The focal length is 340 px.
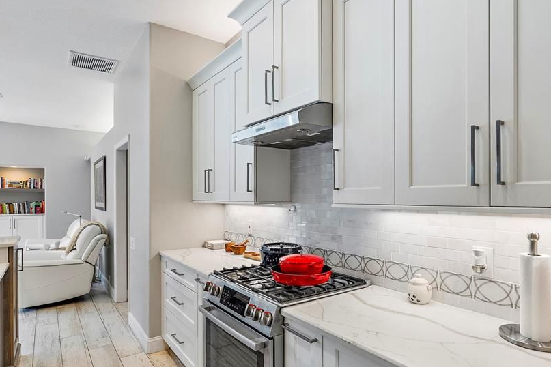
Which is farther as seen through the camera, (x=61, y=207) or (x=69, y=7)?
(x=61, y=207)

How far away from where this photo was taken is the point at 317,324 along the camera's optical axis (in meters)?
1.34

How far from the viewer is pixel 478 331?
4.06 feet

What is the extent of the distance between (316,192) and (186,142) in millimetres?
1533

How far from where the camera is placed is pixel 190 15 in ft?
9.89

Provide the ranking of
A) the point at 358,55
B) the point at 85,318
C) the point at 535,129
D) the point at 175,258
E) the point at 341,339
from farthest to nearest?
the point at 85,318 > the point at 175,258 > the point at 358,55 > the point at 341,339 > the point at 535,129

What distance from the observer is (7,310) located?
2749mm

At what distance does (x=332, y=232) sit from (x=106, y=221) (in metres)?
4.56

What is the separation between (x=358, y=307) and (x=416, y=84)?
985 millimetres

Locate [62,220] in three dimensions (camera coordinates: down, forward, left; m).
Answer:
(0.83, 7.87, 4.71)

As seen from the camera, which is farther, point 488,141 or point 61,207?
point 61,207

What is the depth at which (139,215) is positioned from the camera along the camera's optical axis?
3.32 m

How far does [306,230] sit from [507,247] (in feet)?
4.24

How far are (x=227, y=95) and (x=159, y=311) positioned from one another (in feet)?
6.49

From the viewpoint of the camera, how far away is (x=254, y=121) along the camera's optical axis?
7.13ft

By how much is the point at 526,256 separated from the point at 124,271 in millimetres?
4728

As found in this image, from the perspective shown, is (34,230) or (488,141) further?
(34,230)

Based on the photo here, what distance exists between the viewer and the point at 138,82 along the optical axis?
3.49m

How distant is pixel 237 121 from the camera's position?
244cm

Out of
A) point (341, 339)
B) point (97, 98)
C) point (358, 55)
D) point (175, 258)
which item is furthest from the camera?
point (97, 98)

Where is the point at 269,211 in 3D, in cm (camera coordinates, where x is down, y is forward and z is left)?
(23, 282, 5)

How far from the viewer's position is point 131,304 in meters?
3.64

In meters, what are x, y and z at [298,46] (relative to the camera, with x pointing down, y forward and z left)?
(-0.73, 1.82, -0.13)
